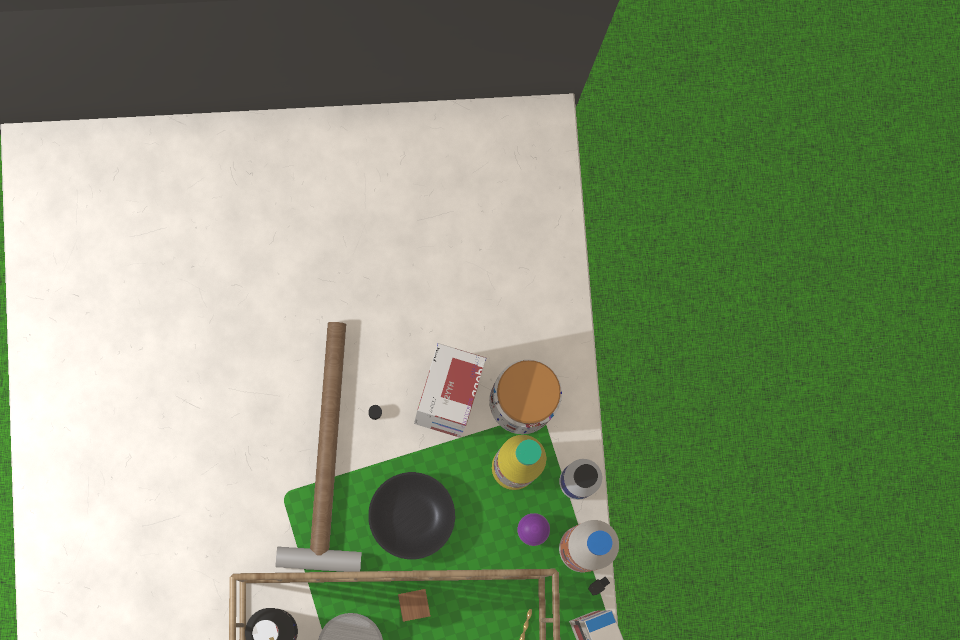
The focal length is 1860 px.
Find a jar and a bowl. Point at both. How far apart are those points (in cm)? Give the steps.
Jar: at (525, 396), depth ≈ 238.1 cm
Bowl: at (411, 515), depth ≈ 245.9 cm
Offset in the image plane ≈ 21.9 cm
Depth offset = 245.9 − 238.1 = 7.8 cm
Distance = √(offset in the image plane² + depth offset²) = √(21.9² + 7.8²) = 23.2 cm
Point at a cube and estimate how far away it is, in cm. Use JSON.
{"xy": [414, 605], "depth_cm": 240.9}
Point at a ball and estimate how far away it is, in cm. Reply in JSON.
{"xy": [533, 529], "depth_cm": 242.7}
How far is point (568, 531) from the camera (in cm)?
242.7
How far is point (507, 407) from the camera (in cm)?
237.7
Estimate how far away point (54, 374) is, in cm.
246.5
